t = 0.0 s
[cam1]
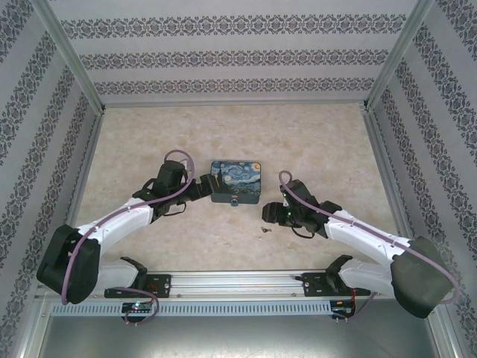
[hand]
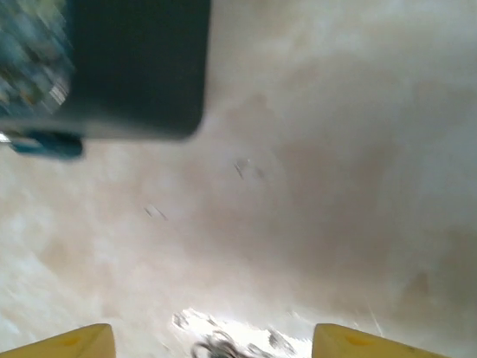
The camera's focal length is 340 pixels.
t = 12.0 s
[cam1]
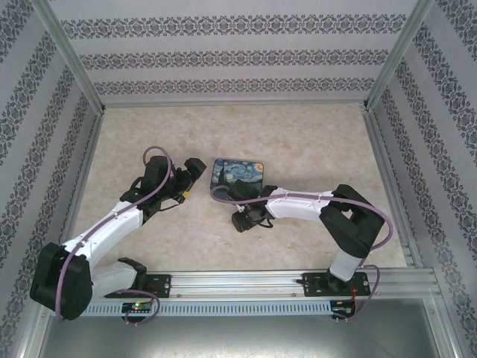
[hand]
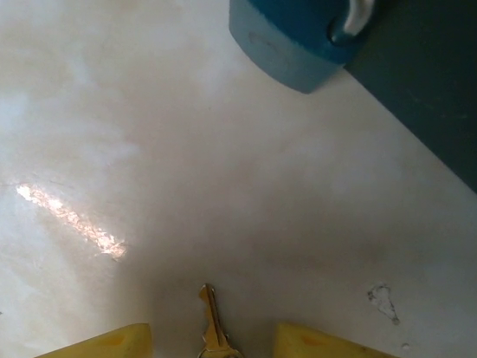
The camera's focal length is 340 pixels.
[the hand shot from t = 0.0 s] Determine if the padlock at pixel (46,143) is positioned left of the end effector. Yes
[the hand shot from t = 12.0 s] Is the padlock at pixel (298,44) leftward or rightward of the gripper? Going by the photo, right.
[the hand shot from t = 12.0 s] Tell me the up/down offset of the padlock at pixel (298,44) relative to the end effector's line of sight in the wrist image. Should be 73 mm up.
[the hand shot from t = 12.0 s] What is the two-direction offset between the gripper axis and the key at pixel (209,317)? 1 mm to the left and 6 mm up in the gripper's own frame.
